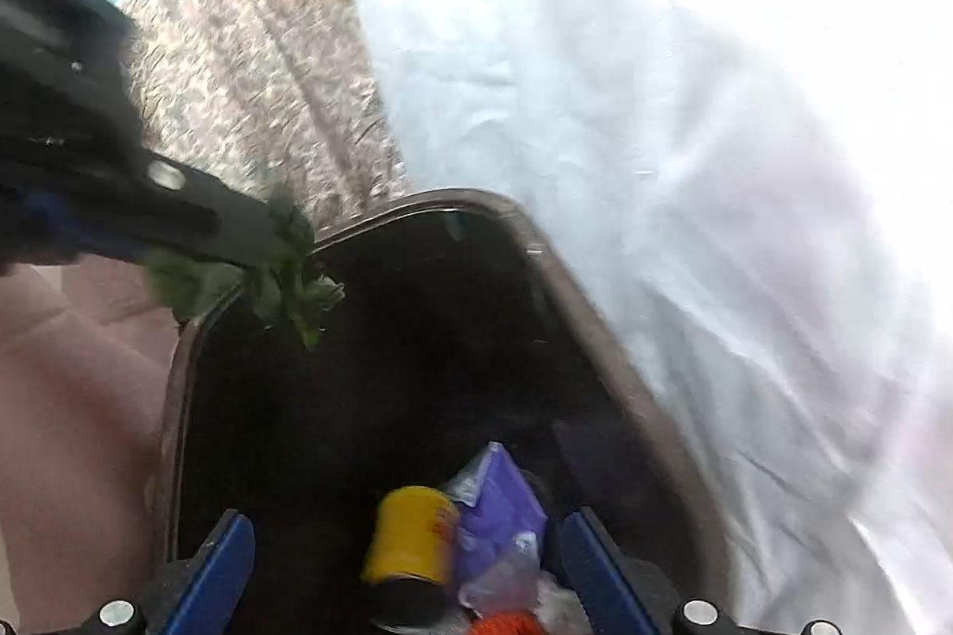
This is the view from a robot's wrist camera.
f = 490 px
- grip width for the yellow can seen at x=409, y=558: 2.5 in
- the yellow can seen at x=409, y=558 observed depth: 13.6 in
